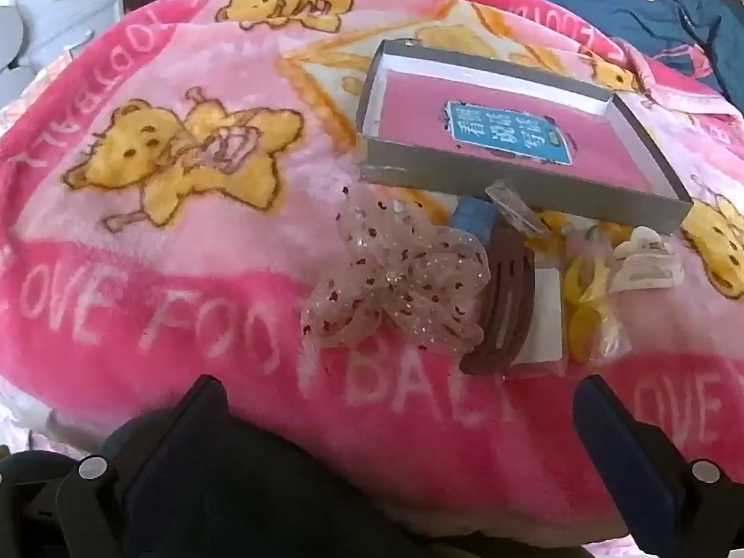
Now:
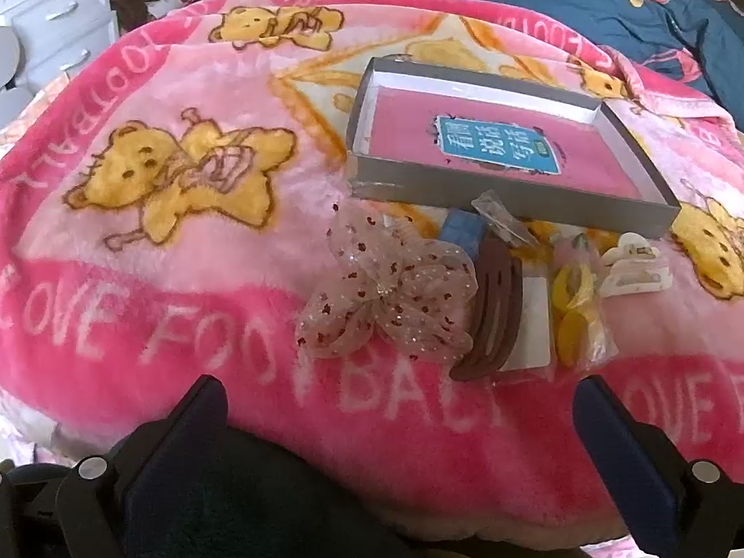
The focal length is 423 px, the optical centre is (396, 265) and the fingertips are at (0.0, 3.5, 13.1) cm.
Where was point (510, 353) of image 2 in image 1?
[521, 346]
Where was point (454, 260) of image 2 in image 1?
[467, 248]
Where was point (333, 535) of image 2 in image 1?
[339, 535]
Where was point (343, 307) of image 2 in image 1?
[351, 295]
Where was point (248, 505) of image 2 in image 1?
[251, 503]
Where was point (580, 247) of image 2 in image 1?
[594, 240]
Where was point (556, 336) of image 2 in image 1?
[568, 330]
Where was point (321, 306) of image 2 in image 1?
[328, 293]
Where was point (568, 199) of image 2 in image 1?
[581, 190]
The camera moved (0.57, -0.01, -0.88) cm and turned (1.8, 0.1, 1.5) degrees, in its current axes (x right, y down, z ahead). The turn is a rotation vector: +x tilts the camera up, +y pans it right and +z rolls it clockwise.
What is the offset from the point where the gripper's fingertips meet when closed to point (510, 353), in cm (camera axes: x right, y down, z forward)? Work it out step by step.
Match in image 1: (521, 346)
Lens distortion: too large to triangulate
Depth ≈ 23.0 cm
Right of the camera ≈ 6.4 cm
Down from the camera ≈ 5.0 cm
From the fingertips = (right, down, depth) - fingertips = (6.4, 5.0, 23.0) - (0.0, 3.5, 13.1) = (6.4, 1.5, 9.9) cm
Is that point where the fingertips would close? no
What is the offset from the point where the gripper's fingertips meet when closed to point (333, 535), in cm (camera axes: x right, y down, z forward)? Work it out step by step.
Match in image 1: (339, 535)
Lens distortion: too large to triangulate
Depth ≈ 15.7 cm
Right of the camera ≈ -2.8 cm
Down from the camera ≈ 11.9 cm
From the fingertips = (right, down, depth) - fingertips = (-2.8, 11.9, 15.7) - (0.0, 3.5, 13.1) = (-2.8, 8.4, 2.6) cm
Is that point where the fingertips would close? no
